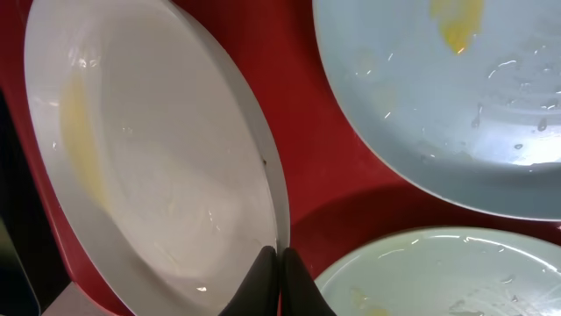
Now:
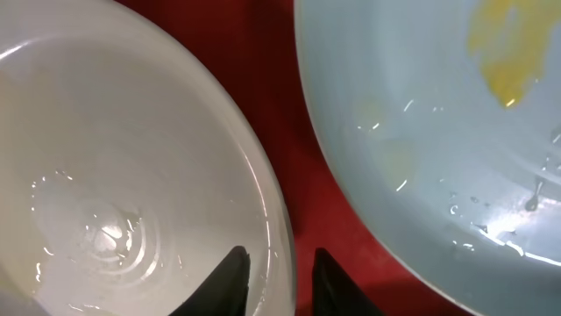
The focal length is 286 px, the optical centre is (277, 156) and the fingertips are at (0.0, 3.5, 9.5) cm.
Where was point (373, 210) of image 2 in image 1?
[367, 133]
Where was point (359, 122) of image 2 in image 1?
[357, 70]
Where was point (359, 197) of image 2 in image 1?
[357, 124]
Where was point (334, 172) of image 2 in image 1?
[341, 107]
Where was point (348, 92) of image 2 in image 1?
[348, 49]
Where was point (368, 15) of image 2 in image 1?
out of view
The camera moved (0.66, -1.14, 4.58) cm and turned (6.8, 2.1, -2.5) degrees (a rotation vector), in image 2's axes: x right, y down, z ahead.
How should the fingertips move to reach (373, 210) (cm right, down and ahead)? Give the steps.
Same point in image 1: (367, 133)
Lens distortion: small
Corrected for the turn = (367, 133) rotated by (-6.8, -2.1, 2.5) degrees = (356, 171)
Shift in y = 171 − 210 = -39 px
Pixels from centre = 171 − 156 = 15 px
Depth = (focal length × move down − pixels from centre × move ahead) ÷ shift = (286 × (-1.14) − 15 × 4.58) ÷ (-39) = (-326.04 − 68.7) ÷ (-39) = -394.74 ÷ (-39) = 10.1 cm
Right of the camera = (x − centre x) × depth ÷ focal length = (373 − 277) × 10.1 ÷ 286 = 3.4 cm
Down from the camera = (y − centre y) × depth ÷ focal length = (210 − 156) × 10.1 ÷ 286 = 1.9 cm
From the fingertips = (right, down, depth) − fingertips = (3.4, 1.9, 10.1) − (0.0, 3.5, 9.5) = (3.4, -1.6, 0.6) cm
Is that point where the fingertips would close? maybe
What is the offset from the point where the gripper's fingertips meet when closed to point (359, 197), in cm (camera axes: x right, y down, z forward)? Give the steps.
Same point in image 1: (357, 124)
Lens distortion: small
Corrected for the turn = (357, 124) rotated by (-6.8, -2.1, 2.5) degrees = (346, 161)
Shift in y = 161 − 197 = -36 px
Pixels from centre = 161 − 156 = 5 px
Depth = (focal length × move down − pixels from centre × move ahead) ÷ shift = (286 × (-1.14) − 5 × 4.58) ÷ (-36) = (-326.04 − 22.9) ÷ (-36) = -348.94 ÷ (-36) = 9.7 cm
Right of the camera = (x − centre x) × depth ÷ focal length = (359 − 277) × 9.7 ÷ 286 = 2.8 cm
Down from the camera = (y − centre y) × depth ÷ focal length = (197 − 156) × 9.7 ÷ 286 = 1.4 cm
From the fingertips = (right, down, depth) − fingertips = (2.8, 1.4, 9.7) − (0.0, 3.5, 9.5) = (2.8, -2.1, 0.2) cm
Is that point where the fingertips would close? no
